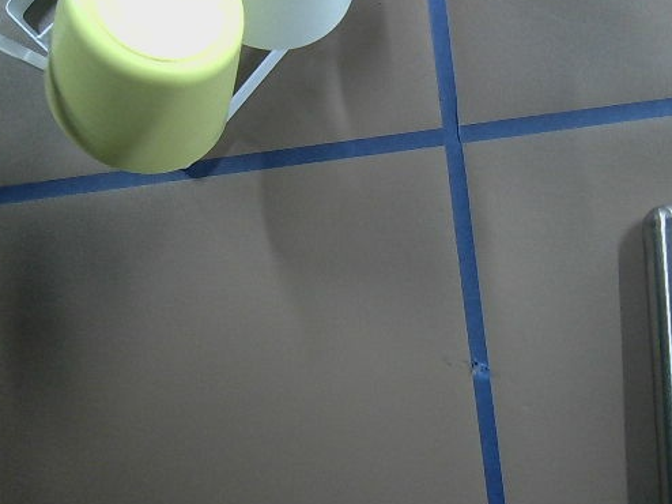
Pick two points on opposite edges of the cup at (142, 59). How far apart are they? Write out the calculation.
Physical span: about 6.2 cm
Edges: (53, 45), (235, 74)
Apparent span = sqrt((235 - 53)^2 + (74 - 45)^2) = 184 px
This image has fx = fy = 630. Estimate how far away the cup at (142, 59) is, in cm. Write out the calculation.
Distance = focal length * physical span / apparent span = 630 * 6.2 / 184 = 21.2 cm
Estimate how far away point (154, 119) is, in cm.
22.7
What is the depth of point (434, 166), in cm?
35.8
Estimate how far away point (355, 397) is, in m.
0.367
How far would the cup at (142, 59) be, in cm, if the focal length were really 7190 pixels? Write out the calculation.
Distance = focal length * physical span / apparent span = 7190 * 6.2 / 184 = 242.3 cm
